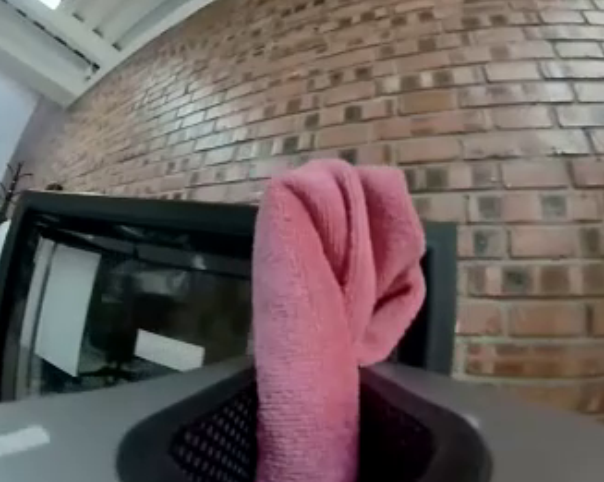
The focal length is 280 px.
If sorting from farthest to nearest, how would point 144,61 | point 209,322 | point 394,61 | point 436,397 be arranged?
point 144,61 > point 394,61 > point 209,322 > point 436,397

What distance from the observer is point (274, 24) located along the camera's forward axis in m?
0.81

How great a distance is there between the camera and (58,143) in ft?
6.16

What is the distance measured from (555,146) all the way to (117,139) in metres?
1.57

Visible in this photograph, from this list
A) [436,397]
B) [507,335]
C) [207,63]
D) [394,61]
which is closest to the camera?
[436,397]

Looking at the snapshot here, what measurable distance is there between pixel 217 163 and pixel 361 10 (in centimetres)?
61.4

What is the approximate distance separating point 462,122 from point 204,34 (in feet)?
3.99

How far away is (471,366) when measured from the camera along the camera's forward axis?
0.36 meters

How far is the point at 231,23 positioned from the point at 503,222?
1230 millimetres

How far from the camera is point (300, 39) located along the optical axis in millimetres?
721

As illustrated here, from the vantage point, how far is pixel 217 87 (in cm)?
84.4

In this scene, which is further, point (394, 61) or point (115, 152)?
point (115, 152)

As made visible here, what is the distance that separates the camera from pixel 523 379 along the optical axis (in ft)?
1.04

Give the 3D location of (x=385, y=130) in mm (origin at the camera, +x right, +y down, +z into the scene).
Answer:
(167, -221, 518)

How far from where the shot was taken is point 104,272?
20.3cm

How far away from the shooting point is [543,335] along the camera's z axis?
0.32 m

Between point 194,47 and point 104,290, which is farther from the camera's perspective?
point 194,47

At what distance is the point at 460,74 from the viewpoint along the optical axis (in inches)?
18.39

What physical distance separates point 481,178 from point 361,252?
44.2cm

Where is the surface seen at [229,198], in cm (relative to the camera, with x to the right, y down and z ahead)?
(-17.7, -10.3, 66.7)

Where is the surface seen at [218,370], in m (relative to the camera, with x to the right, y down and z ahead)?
(-0.026, 0.041, 0.083)

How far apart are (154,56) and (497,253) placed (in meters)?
1.80

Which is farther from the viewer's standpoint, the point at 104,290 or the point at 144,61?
the point at 144,61
